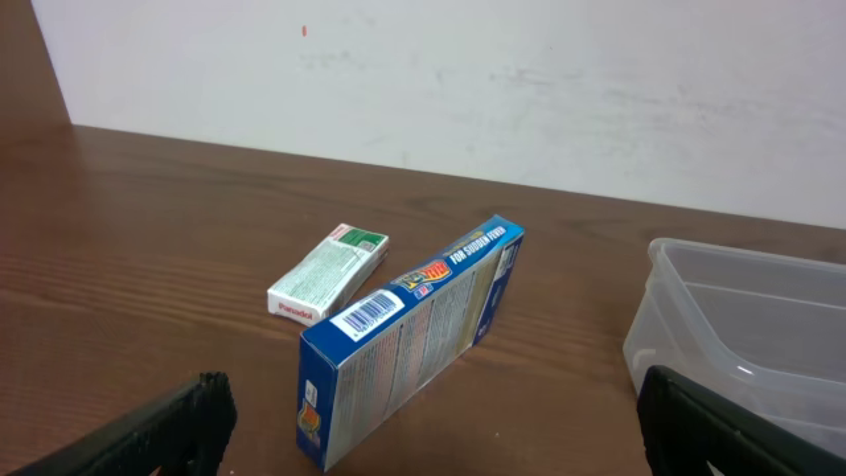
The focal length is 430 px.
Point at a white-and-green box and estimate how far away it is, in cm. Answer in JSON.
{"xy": [328, 273], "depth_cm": 35.1}
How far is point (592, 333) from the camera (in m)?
0.367
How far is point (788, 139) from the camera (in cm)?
55.8
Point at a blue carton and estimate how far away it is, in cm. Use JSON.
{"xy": [411, 337], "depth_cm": 23.6}
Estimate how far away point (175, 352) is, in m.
0.301
